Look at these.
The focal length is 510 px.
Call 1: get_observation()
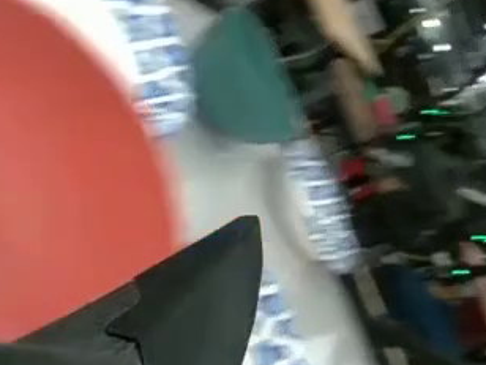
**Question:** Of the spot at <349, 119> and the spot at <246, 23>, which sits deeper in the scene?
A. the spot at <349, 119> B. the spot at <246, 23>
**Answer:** A

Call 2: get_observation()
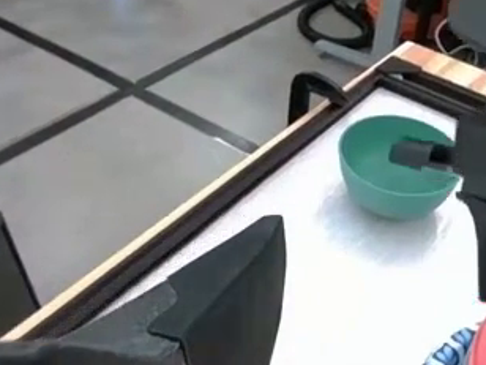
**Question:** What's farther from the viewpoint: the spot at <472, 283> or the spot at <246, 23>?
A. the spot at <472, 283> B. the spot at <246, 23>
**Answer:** B

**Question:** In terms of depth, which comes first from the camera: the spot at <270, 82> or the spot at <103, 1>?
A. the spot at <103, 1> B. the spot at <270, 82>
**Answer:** B

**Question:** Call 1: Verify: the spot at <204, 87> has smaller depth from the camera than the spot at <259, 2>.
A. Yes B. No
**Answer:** A

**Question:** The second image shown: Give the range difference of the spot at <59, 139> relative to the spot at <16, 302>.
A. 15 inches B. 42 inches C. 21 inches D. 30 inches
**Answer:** B

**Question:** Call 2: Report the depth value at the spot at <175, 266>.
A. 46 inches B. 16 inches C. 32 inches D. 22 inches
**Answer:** D

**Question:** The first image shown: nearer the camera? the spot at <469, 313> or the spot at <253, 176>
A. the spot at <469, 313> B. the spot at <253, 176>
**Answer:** B

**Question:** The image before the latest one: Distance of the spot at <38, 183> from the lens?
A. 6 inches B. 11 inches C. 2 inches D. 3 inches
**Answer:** B

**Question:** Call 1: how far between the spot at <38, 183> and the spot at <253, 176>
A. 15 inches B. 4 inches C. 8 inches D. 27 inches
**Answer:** A

